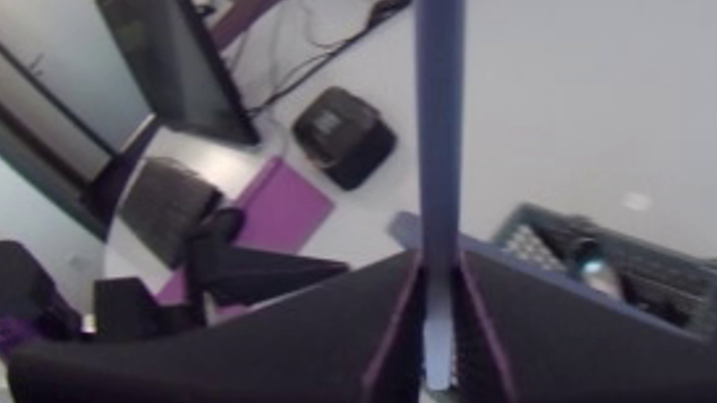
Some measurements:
Depth comparison of the surface at (409, 53) and the surface at (506, 61): the farther is the surface at (409, 53).
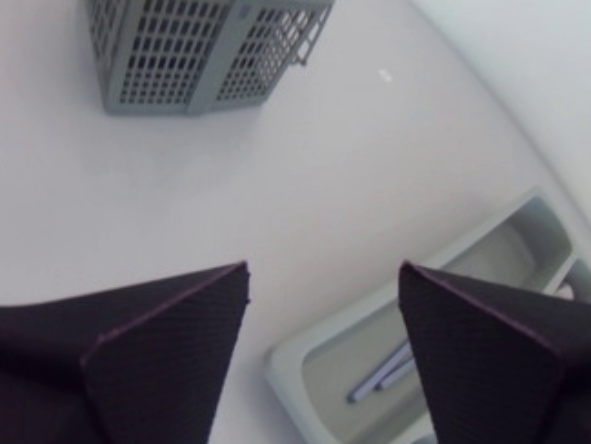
Depth comparison of the surface at (220, 306) and the surface at (273, 77): the farther is the surface at (273, 77).
